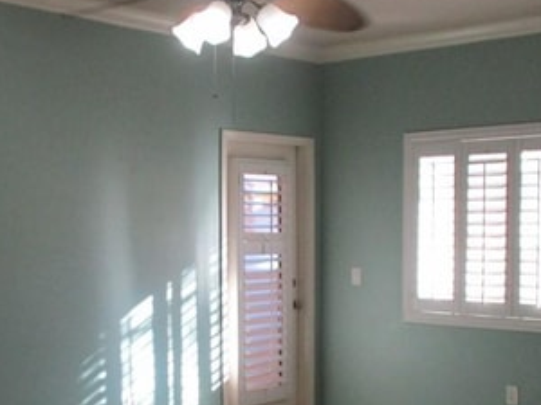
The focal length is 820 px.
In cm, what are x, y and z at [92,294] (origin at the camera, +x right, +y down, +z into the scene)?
(-98, 51, 445)

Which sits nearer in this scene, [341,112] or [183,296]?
[183,296]

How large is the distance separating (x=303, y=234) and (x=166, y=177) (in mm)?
1404

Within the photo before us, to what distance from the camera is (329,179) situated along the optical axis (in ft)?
19.6

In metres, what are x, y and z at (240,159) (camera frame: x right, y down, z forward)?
(-0.20, -0.28, 5.52)

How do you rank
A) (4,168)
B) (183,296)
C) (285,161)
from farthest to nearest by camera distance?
(285,161)
(183,296)
(4,168)

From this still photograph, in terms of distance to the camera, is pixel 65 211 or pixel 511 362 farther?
pixel 511 362

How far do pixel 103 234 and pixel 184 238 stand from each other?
1.99ft

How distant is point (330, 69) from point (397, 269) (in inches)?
58.9

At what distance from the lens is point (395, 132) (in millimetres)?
5694

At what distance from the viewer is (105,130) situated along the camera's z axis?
4.57 meters

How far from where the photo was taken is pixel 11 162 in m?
4.12

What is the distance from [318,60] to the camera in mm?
5964

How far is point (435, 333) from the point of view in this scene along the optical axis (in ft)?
18.0

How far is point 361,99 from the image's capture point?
5857 mm

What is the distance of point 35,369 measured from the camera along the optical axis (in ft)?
13.6

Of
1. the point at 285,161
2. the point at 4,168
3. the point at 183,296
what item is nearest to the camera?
the point at 4,168

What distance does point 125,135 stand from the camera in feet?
15.3

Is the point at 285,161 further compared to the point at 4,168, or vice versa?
the point at 285,161

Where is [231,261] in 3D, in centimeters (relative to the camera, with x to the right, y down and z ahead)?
(-26, 39, 542)

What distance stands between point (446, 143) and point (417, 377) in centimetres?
156

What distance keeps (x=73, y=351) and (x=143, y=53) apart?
177cm

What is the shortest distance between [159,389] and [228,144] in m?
1.65
